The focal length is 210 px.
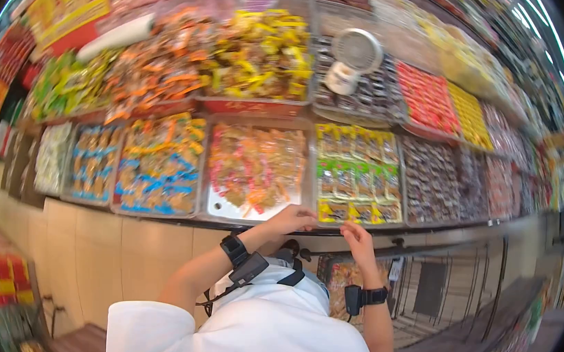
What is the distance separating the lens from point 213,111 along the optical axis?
1.830ft

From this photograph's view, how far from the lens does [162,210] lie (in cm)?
50.8

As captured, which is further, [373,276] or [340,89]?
[340,89]

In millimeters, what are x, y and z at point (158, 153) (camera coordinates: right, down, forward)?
(-365, -68, 547)

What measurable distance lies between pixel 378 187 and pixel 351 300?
33.6 cm

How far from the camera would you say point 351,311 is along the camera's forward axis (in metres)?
0.37

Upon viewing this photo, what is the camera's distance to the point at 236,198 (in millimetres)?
590

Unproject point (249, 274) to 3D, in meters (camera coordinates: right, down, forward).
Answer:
(-0.055, 0.169, 0.334)

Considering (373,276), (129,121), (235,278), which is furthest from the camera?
(129,121)

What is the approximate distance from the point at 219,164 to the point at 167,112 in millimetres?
229

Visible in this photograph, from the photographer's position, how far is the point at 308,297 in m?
0.35

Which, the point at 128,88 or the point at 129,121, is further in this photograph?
the point at 129,121

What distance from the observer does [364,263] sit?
1.326 feet

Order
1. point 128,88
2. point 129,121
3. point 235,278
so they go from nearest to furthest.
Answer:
point 235,278 → point 128,88 → point 129,121

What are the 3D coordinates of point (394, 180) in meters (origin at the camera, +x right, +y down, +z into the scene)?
(0.345, 0.011, 0.587)

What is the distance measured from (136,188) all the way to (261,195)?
0.37 metres

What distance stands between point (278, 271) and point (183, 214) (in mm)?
293

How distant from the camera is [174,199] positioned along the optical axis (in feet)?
1.66

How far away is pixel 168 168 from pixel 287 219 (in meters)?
0.37

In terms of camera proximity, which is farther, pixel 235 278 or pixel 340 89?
pixel 340 89

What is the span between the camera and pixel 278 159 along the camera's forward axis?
1.950 ft

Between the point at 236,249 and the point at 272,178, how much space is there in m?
0.28

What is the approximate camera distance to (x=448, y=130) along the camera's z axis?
0.57 m
